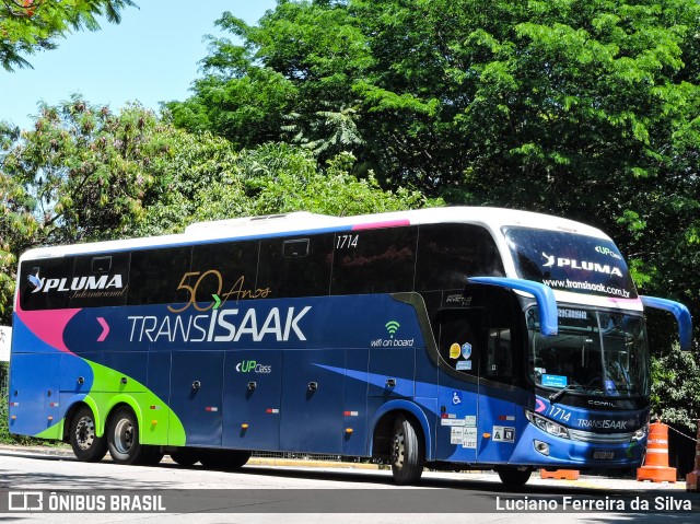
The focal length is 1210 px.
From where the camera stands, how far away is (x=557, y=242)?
18.4m

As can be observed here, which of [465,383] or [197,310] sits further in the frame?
[197,310]

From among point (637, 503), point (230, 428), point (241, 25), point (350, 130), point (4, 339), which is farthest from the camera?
point (241, 25)

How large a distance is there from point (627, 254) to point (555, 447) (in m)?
18.9

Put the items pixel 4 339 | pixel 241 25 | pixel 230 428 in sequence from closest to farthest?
pixel 230 428 → pixel 4 339 → pixel 241 25

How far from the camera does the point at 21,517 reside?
11.6 meters

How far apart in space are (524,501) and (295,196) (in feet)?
61.8

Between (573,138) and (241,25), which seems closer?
(573,138)

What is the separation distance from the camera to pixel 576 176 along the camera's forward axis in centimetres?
3394

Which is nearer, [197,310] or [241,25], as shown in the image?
[197,310]

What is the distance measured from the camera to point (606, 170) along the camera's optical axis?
32906mm

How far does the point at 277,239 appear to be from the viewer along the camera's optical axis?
21.2 metres

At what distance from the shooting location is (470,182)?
3862 cm

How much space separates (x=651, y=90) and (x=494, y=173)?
7.55m

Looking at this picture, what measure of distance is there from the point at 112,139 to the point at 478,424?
2324 centimetres

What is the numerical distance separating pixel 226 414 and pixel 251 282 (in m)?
2.42

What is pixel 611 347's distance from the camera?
18094 millimetres

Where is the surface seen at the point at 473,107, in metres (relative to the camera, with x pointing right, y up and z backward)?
(3.43, 4.30, -33.66)

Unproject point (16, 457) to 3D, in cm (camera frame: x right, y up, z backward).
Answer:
(-660, -388, -2392)

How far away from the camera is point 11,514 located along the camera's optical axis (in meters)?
11.8

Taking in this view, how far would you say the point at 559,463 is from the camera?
17.3 metres

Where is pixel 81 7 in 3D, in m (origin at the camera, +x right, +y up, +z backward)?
(-2.81, 2.67, -12.62)

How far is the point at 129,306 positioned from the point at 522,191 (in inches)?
558
